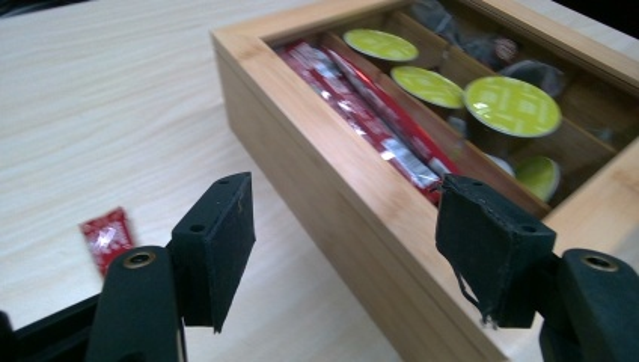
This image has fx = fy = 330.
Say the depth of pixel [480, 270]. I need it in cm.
8.0

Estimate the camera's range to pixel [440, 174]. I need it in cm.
17.7

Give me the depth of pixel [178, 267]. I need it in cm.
7.0

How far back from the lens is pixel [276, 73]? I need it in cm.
18.7

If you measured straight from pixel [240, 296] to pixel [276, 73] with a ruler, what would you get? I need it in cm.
13.3

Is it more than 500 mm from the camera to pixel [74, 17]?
nope

